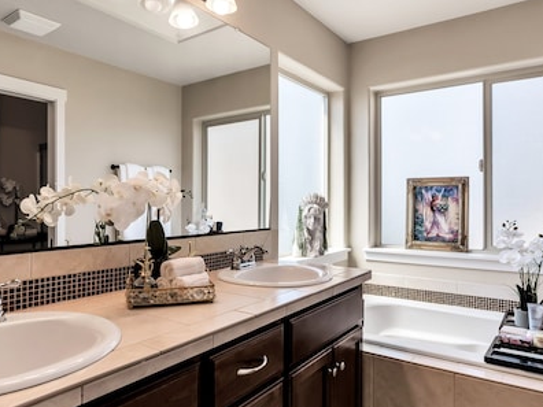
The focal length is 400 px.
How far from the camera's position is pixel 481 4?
8.17 ft

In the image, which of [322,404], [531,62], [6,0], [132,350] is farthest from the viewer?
[531,62]

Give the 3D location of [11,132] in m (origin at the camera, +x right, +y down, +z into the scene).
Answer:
(-0.77, -0.21, 1.14)

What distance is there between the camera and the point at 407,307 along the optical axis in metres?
2.69

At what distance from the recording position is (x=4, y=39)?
1131mm

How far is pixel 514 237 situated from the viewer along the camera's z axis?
83.2 inches

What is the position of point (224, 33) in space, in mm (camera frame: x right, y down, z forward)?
(-231, -824, 1899)

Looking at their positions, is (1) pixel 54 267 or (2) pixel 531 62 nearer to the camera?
(1) pixel 54 267

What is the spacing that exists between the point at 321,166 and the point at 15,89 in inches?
88.0

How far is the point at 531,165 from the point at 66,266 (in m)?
2.70

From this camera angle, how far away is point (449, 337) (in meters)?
2.56

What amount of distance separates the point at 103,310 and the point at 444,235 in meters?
2.35

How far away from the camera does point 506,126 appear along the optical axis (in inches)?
105

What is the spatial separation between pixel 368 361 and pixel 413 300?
3.34ft

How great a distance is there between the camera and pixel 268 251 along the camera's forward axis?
2.23 m

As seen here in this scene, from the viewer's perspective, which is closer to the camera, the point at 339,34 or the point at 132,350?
the point at 132,350

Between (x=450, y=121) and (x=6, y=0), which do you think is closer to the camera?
(x=6, y=0)

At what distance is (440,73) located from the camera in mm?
2727

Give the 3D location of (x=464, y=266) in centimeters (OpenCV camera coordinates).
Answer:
(124, 40, 263)

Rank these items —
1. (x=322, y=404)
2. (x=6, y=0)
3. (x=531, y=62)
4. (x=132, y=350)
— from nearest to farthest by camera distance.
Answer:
1. (x=132, y=350)
2. (x=6, y=0)
3. (x=322, y=404)
4. (x=531, y=62)

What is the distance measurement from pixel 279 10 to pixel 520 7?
1491mm

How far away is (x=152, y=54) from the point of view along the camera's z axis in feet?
5.23

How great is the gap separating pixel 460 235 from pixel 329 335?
159cm
